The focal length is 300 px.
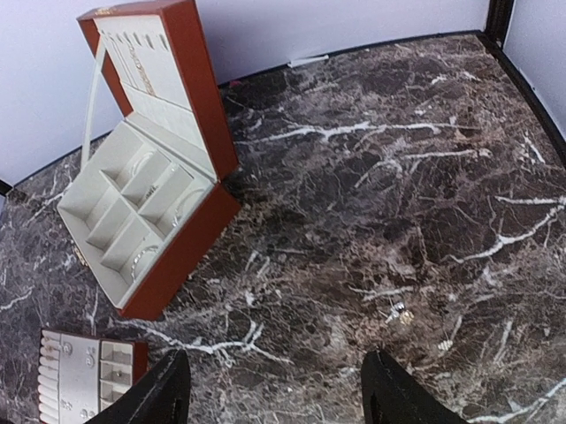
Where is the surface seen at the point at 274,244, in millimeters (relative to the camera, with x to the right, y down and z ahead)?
(0, 33, 314)

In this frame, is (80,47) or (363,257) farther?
(80,47)

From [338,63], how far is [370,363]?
1.346 feet

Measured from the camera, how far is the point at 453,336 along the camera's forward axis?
22.4 cm

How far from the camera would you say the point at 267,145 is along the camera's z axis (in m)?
0.370

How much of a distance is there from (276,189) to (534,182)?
29.9cm

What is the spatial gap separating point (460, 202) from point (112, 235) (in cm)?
43.1

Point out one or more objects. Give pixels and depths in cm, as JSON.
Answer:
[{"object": "box", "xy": [172, 261], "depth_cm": 29.6}]

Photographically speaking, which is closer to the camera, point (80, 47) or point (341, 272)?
point (341, 272)

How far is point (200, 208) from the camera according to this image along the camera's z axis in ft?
0.957

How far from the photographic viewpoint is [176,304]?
12.61 inches

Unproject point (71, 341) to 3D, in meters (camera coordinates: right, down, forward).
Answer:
(-0.272, 0.172, 0.318)

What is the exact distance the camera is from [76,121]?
487 mm

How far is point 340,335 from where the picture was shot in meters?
0.258

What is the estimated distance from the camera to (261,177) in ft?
1.159

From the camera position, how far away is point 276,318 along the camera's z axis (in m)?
0.282

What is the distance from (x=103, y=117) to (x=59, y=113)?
3.76 inches

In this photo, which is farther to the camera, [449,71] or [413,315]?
[449,71]
